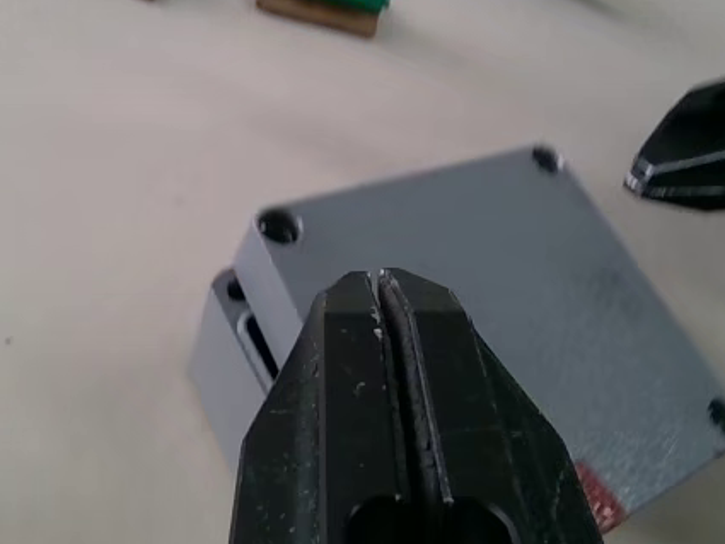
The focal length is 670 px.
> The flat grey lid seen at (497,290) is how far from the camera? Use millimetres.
About 129 mm
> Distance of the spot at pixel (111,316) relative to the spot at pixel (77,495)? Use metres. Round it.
About 0.04 m
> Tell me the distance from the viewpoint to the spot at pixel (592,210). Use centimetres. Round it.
About 15 cm
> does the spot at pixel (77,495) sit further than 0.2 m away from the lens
No
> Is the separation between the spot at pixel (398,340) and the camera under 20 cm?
Yes
